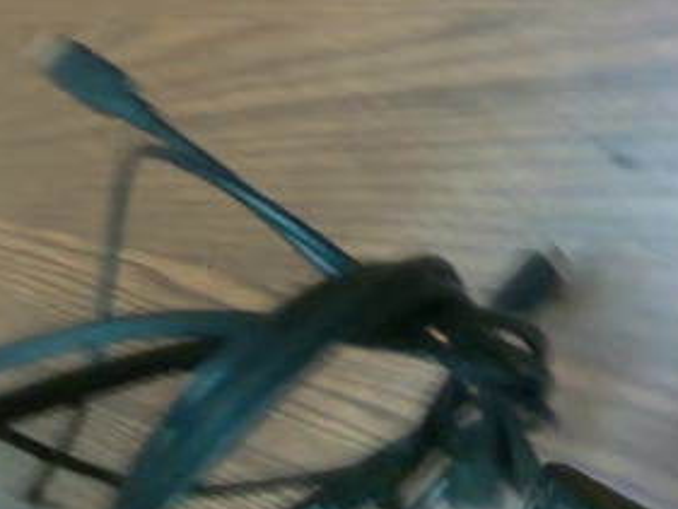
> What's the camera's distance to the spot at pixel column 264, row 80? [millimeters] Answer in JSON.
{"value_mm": 359}
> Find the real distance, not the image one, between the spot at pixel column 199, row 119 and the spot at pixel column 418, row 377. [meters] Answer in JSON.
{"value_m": 0.158}
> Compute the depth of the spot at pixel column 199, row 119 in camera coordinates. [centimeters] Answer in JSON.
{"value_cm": 37.4}
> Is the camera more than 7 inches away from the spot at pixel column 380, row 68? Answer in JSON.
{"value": true}
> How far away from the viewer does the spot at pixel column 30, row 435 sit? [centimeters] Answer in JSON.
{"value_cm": 41.5}
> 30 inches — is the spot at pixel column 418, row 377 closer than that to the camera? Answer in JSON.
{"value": true}
